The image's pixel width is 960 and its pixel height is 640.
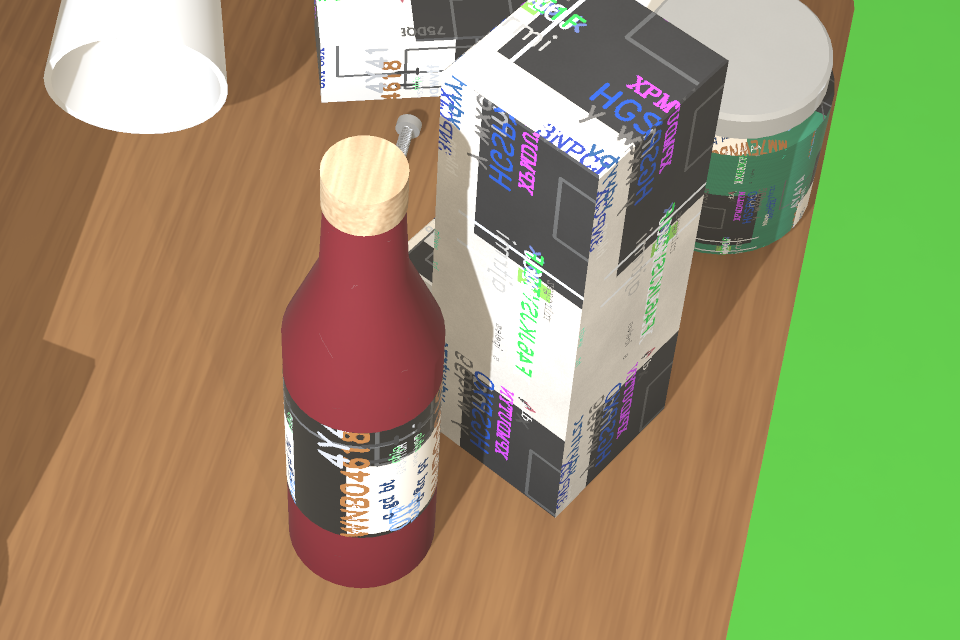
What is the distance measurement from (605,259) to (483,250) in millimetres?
55

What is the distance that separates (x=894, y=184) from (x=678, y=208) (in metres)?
1.174

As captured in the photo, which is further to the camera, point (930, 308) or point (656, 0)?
point (930, 308)

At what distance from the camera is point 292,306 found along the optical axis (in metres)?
0.901

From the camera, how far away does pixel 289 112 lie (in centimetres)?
114.8

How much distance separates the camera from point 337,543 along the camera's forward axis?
97.9cm

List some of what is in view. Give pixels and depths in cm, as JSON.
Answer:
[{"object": "bottle", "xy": [362, 380], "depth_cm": 88.8}, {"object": "box", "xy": [567, 233], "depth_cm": 88.1}]

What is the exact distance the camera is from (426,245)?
1.018m

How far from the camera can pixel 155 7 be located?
1016 millimetres

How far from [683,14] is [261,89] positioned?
8.27 inches

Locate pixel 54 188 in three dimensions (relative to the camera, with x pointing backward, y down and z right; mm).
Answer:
(-1117, -59, -191)

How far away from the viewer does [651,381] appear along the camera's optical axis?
102.4 cm

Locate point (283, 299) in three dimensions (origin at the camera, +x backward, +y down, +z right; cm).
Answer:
(-108.7, -0.9, -8.6)

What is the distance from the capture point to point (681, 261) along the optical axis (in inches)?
38.03

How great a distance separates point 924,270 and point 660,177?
3.813 feet

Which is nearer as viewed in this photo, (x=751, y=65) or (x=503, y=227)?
(x=503, y=227)

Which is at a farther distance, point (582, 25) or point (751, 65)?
point (751, 65)

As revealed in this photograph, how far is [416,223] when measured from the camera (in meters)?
1.114
